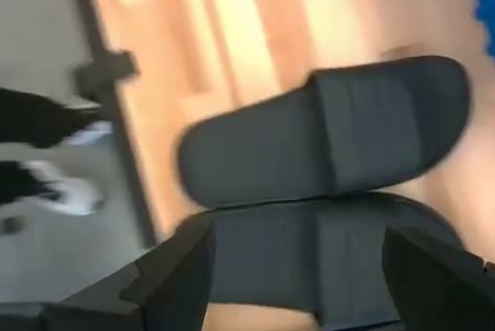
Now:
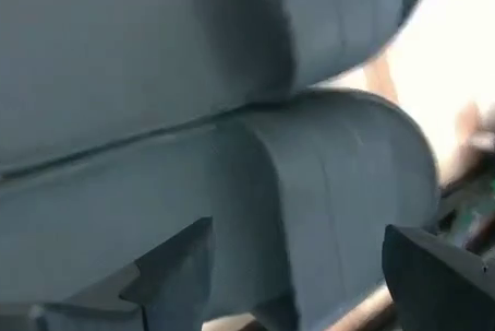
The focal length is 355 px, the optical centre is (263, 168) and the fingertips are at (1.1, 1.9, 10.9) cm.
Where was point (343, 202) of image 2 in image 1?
[362, 254]
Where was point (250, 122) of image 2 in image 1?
[316, 204]
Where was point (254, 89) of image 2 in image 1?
[322, 188]
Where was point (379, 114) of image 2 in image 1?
[410, 210]
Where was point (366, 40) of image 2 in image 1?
[385, 171]
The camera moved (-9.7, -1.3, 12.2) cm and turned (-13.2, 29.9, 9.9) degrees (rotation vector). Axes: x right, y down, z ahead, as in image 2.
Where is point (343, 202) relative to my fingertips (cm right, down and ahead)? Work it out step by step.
In image 1: (362, 254)
Lens distortion: small
Corrected for the turn = (362, 254) rotated by (13.2, -29.9, -9.9) degrees = (178, 167)
Shift in x = 178 - 343 = -165 px
Pixels from centre = 178 - 263 = -85 px
Depth = (focal length * move right - pixels from centre * move ahead) / shift = (355 * (-9.7) - (-85) * 12.2) / (-165) = (-3443.5 - (-1037)) / (-165) = -2406.5 / (-165) = 14.6 cm
Right of the camera = (x - centre x) * depth / focal length = (343 - 263) * 14.6 / 355 = 3.3 cm
Down from the camera = (y - centre y) * depth / focal length = (202 - 168) * 14.6 / 355 = 1.4 cm
Offset = (right, down, depth) - fingertips = (3.3, 1.4, 14.6) - (1.1, 1.9, 10.9) = (2.2, -0.5, 3.7) cm
Between the fingers? no
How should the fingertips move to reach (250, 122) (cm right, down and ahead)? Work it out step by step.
In image 1: (316, 204)
Lens distortion: small
Corrected for the turn = (316, 204) rotated by (13.2, -29.9, -9.9) degrees = (122, 127)
Shift in x = 122 - 250 = -128 px
Pixels from centre = 122 - 263 = -141 px
Depth = (focal length * move right - pixels from centre * move ahead) / shift = (355 * (-9.7) - (-141) * 12.2) / (-128) = (-3443.5 - (-1720.2)) / (-128) = -1723.3 / (-128) = 13.5 cm
Right of the camera = (x - centre x) * depth / focal length = (250 - 263) * 13.5 / 355 = -0.5 cm
Down from the camera = (y - centre y) * depth / focal length = (122 - 168) * 13.5 / 355 = -1.7 cm
Offset = (right, down, depth) - fingertips = (-0.5, -1.7, 13.5) - (1.1, 1.9, 10.9) = (-1.6, -3.6, 2.6) cm
Between the fingers? no
